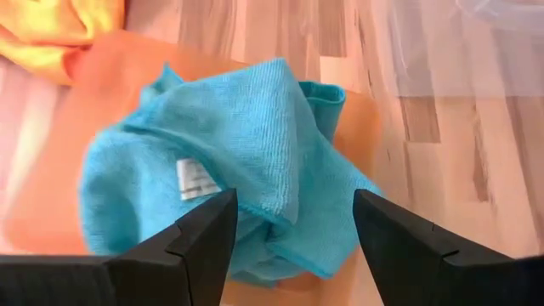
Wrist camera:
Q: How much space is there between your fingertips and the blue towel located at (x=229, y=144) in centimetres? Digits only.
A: 6.7
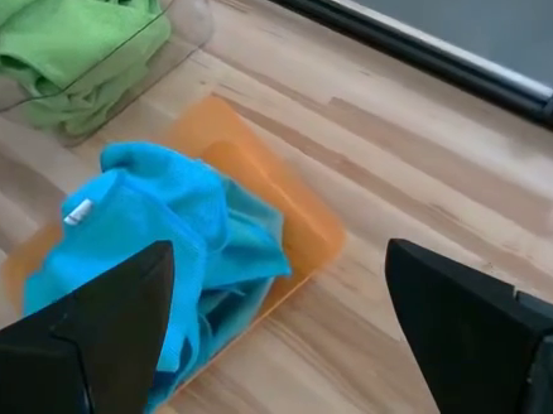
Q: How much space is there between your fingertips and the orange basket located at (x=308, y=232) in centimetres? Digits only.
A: 29.0
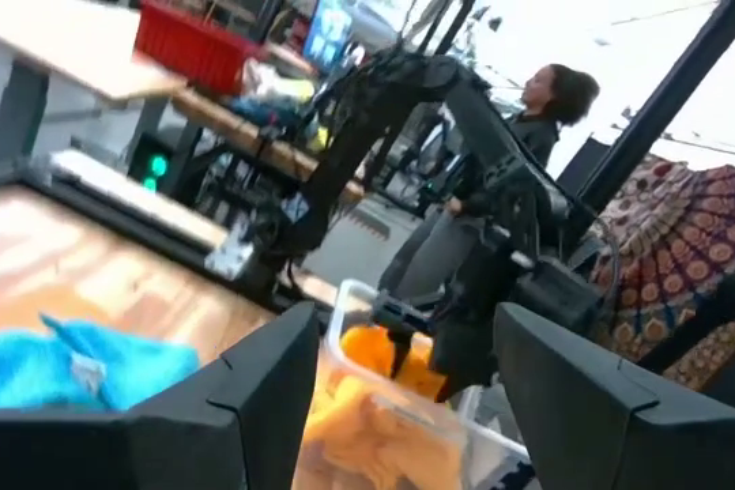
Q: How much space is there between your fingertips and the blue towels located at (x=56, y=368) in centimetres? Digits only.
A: 27.5
